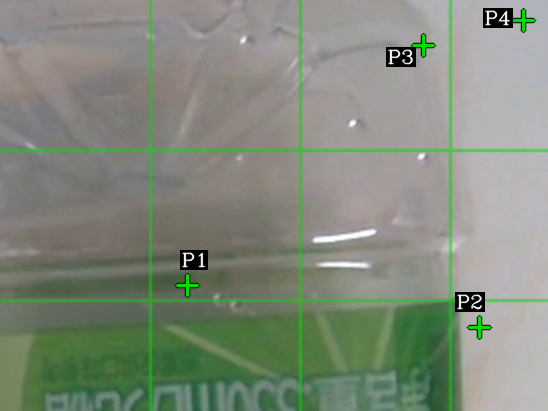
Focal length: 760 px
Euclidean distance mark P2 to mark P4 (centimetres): 4.2
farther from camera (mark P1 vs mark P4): mark P4
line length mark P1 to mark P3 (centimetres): 6.5
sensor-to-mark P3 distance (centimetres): 11.0
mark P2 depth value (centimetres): 10.8
